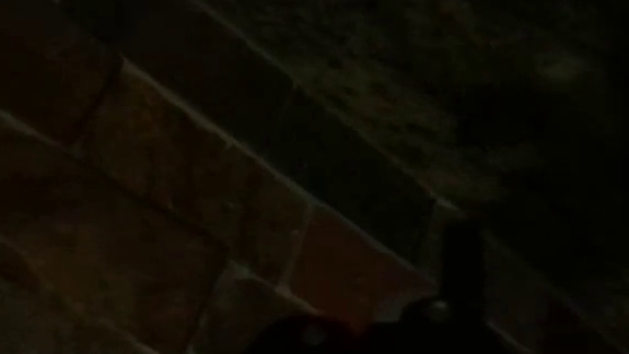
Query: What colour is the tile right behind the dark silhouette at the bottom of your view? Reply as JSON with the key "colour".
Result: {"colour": "reddish-brown"}
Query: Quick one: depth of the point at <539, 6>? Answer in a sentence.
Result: From the look of it, the point at <539, 6> is 11.9 inches from the camera.
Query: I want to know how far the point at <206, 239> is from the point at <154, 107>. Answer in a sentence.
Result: In the real scene, the point at <206, 239> and the point at <154, 107> are separated by 2.1 inches, point to point.
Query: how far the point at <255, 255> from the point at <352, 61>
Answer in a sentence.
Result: The point at <255, 255> and the point at <352, 61> sit about 3.7 inches from each other.
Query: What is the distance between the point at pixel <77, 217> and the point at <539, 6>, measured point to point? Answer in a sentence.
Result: The 3D distance between the point at pixel <77, 217> and the point at <539, 6> comes to 7.3 inches.
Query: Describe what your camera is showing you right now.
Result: The view is very dark and a little blurry. A surface of stone-like tiles with pale joint lines runs diagonally across it, with a mottled area beyond the tiles at the upper right. A dark silhouette, probably part of your gripper, sticks up from the bottom edge.
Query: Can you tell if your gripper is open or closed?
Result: No, it's too dark to tell whether the gripper is open or closed.
